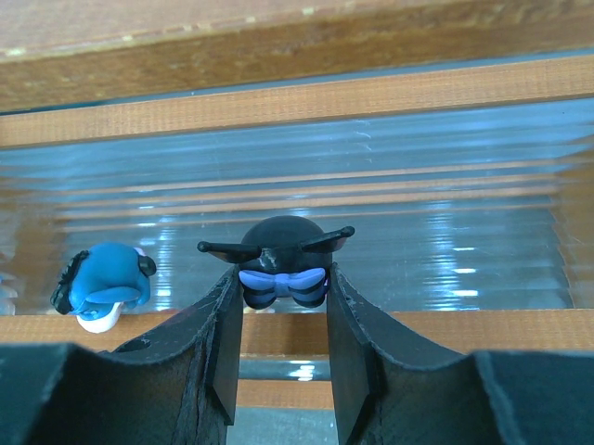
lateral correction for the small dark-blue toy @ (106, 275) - Left by 8 cm
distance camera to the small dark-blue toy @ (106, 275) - 16 cm
